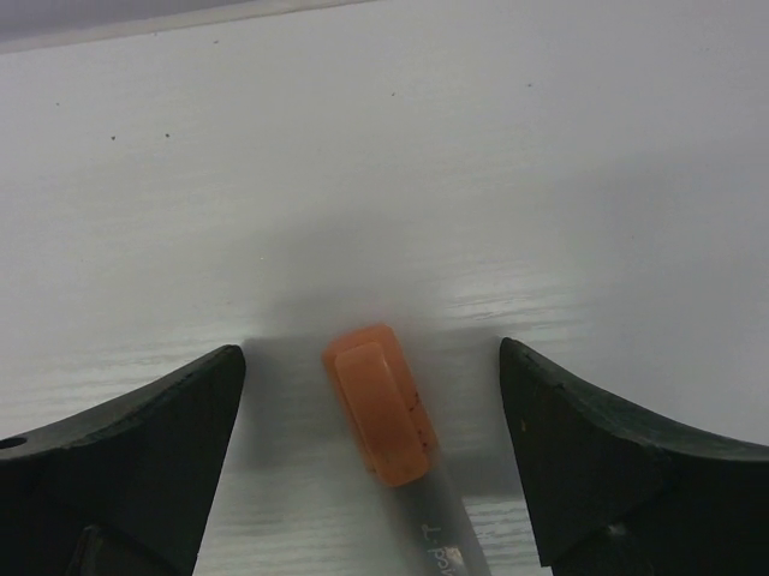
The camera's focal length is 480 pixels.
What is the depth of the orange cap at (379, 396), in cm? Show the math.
True size: about 4.6 cm
Edge pixels: (353, 333), (413, 479)
Size in pixels = sqrt((413 - 353)^2 + (479 - 333)^2) = 158 px
Depth = focal length * true size / size in pixels = 480 * 4.6 / 158 = 14.0 cm
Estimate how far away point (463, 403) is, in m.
0.15
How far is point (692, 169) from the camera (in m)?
0.16
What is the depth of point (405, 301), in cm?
15.5
